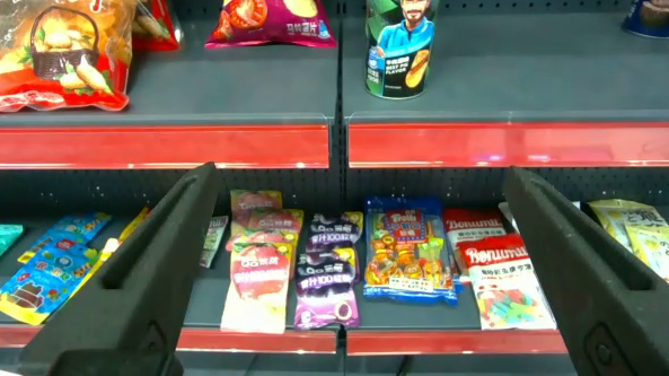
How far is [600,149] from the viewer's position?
0.34 metres

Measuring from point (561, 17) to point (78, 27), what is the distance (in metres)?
0.61

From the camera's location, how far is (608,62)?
42.2cm

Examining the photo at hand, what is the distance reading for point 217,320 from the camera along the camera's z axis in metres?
0.63

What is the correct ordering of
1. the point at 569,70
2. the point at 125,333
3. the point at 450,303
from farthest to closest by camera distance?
1. the point at 450,303
2. the point at 569,70
3. the point at 125,333

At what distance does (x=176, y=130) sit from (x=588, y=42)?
50.3 centimetres

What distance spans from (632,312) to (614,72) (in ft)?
1.43

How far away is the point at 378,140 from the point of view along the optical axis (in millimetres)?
336

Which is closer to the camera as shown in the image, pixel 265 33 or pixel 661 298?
pixel 661 298

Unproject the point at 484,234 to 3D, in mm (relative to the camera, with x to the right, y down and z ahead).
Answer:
(289, 90, 710)

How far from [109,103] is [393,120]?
0.894 ft

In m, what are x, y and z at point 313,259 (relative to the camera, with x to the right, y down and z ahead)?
(-0.040, 0.135, 0.698)

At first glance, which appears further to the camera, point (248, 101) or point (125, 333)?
point (248, 101)

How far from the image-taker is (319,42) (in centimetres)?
47.2

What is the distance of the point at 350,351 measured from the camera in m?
0.62

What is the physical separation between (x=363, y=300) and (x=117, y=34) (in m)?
0.52

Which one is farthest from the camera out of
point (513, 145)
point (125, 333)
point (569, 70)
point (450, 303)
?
point (450, 303)

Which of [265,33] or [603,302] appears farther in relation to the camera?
[265,33]

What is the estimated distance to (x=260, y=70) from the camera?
425mm

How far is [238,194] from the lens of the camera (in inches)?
30.90

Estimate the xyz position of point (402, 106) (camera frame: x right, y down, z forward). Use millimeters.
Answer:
(65, -77, 354)

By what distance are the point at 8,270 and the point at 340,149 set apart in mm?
836

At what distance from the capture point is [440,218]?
74.7cm
